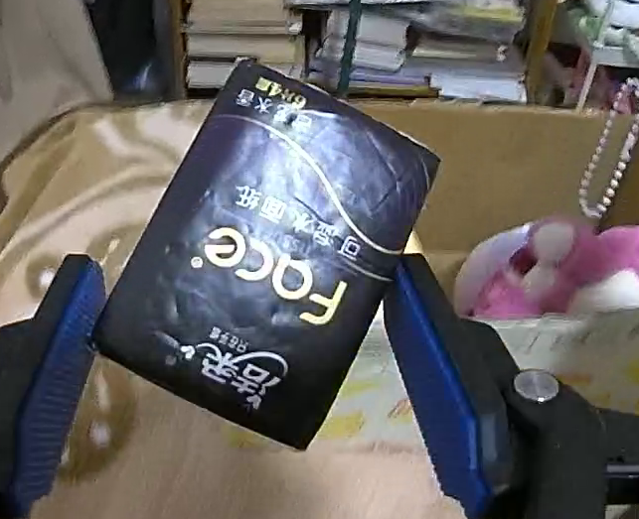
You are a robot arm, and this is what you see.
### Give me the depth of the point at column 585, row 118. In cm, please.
About 32.2 centimeters

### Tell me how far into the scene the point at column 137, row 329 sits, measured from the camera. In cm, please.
About 10.7 centimeters

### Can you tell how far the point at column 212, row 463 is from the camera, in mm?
About 295 millimeters

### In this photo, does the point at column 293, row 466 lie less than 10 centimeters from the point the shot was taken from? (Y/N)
N

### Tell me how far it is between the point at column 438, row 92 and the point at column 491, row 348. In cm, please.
About 107.2 centimeters

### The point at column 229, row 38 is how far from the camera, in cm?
About 100.1 centimeters

